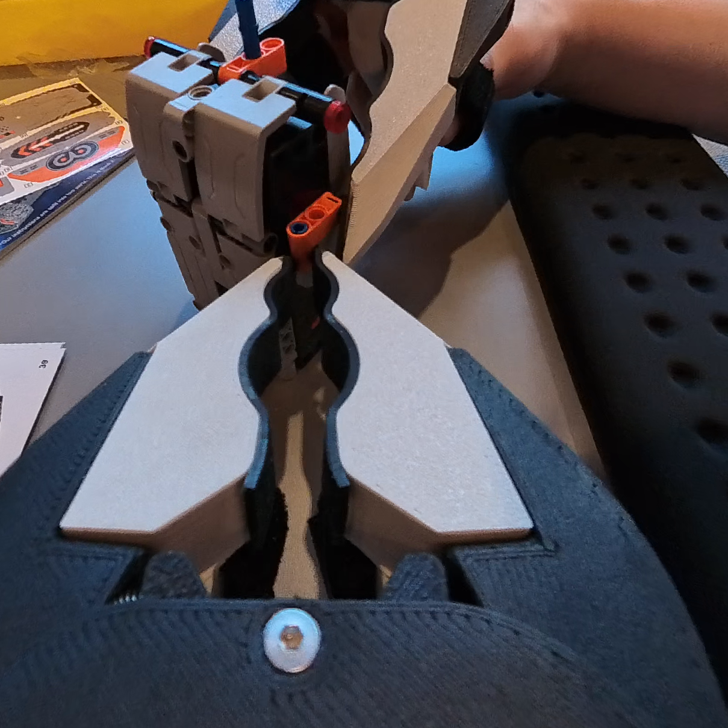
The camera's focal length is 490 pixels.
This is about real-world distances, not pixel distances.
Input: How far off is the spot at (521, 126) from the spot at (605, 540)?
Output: Around 26.4cm, point to point.
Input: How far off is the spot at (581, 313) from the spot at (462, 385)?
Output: Around 13.8cm, point to point.
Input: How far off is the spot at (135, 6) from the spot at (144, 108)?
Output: Around 30.1cm, point to point.
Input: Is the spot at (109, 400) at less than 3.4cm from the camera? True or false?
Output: False.
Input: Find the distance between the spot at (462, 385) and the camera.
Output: Its depth is about 9.1cm.
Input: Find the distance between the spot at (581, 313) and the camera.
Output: I'd say 20.7cm.
